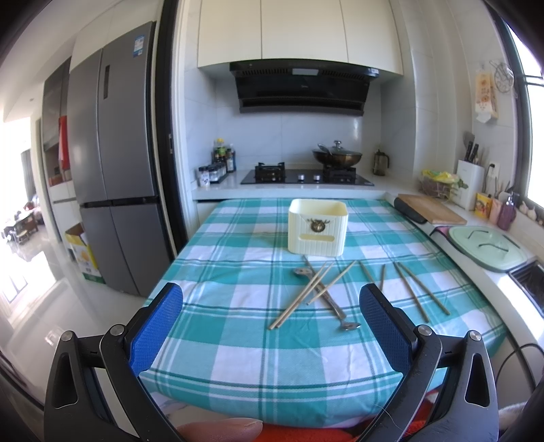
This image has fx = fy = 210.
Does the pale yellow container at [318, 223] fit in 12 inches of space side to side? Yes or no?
yes
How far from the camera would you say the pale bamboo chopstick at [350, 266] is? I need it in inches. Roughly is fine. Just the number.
20
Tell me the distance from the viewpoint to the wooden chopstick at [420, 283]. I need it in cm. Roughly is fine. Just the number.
42
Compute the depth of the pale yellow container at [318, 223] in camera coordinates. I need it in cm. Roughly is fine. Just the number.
54
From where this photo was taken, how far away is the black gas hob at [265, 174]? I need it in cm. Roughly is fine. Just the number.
122
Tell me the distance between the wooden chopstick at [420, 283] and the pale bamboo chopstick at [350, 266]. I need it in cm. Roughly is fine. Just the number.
20
